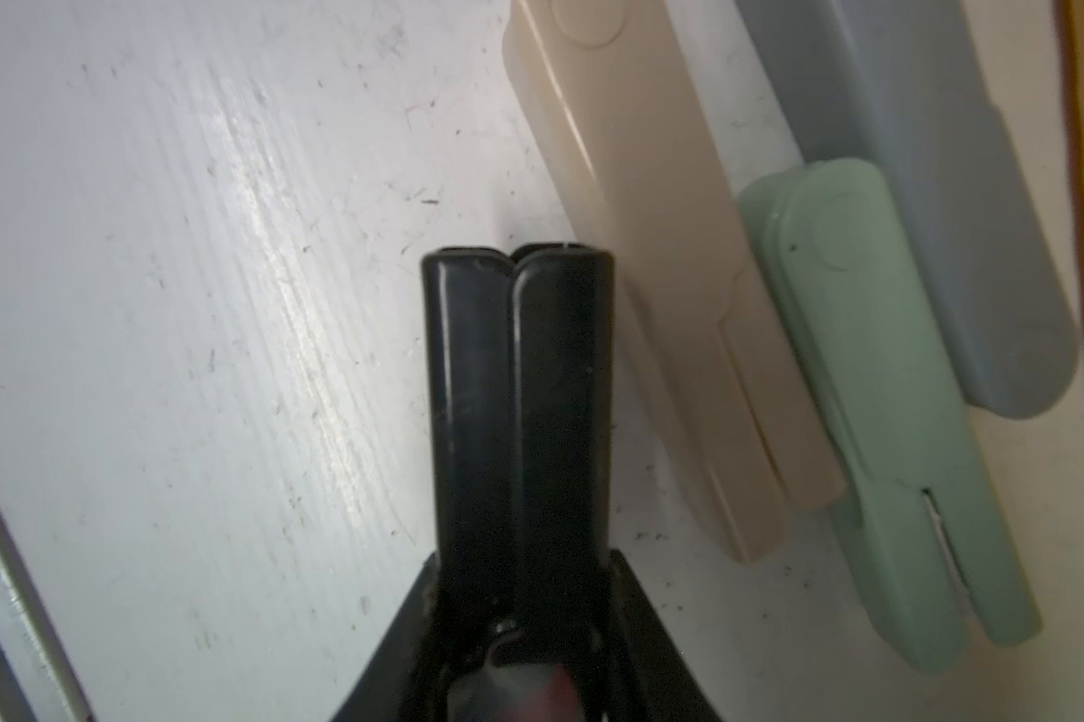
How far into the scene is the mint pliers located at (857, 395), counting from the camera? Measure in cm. roughly 10.9 cm
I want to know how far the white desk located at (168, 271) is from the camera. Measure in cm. roughly 10.9 cm
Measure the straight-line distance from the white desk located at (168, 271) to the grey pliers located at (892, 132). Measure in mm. roughly 174 mm
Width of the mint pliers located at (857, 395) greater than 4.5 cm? no
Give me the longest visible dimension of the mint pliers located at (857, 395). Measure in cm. roughly 13.6 cm
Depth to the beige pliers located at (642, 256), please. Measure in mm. roughly 97 mm
